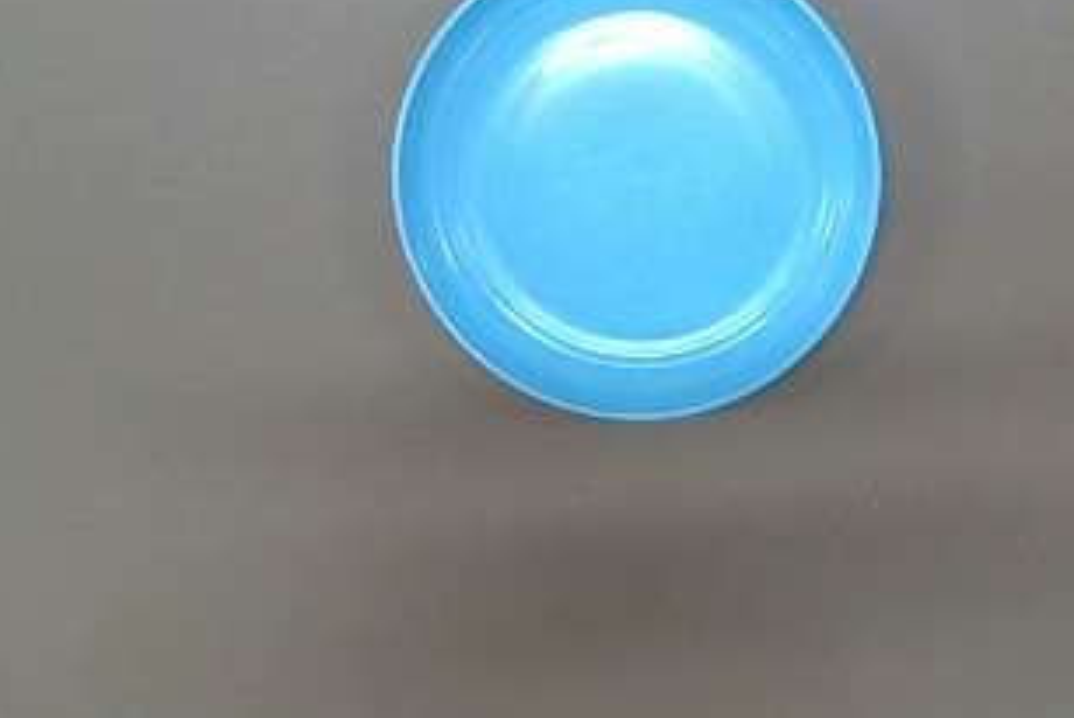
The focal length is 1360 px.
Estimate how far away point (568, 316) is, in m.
0.574
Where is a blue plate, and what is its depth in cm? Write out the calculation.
Location: (634, 166)
Opposite edges: (393, 176), (879, 176)
Apparent size = 879 - 393 = 486 px
Real size ≈ 19.7 cm
Depth = focal length * real size / apparent size = 1360 * 19.7 / 486 = 55.1 cm
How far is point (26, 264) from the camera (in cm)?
58.3
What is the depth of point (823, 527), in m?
0.595
